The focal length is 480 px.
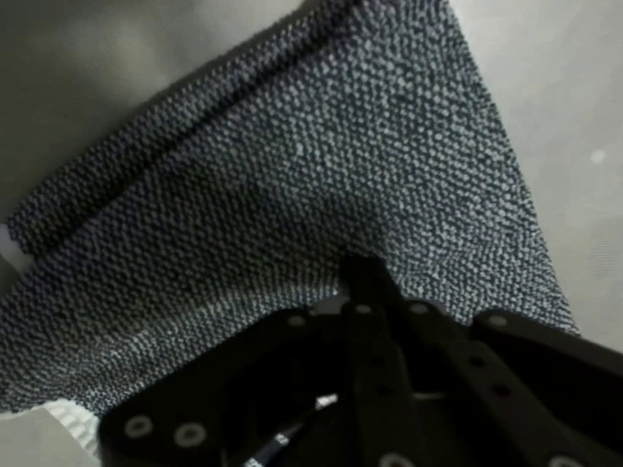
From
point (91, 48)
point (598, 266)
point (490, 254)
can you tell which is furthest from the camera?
point (598, 266)

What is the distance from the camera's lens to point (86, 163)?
0.563ft

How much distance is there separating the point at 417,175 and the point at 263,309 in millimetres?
81

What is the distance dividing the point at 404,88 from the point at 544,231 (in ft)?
0.410

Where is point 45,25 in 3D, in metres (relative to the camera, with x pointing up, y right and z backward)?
(0.071, -0.091, -0.158)

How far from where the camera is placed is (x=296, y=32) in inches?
6.45

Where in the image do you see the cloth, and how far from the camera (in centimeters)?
(279,187), 17.7 centimeters

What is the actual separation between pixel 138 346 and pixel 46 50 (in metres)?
0.116

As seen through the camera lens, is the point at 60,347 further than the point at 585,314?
No

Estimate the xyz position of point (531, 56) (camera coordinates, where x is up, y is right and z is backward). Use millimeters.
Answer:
(72, 89, -201)

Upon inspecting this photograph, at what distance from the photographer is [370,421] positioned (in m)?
0.079

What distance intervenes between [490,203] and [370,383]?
120 mm

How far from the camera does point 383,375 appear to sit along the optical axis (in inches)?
3.68

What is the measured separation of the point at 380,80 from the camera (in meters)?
0.164

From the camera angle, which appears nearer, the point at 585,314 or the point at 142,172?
the point at 142,172

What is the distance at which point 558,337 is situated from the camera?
0.117 m

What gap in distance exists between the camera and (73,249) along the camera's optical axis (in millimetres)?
168

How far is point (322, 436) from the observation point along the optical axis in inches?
3.38
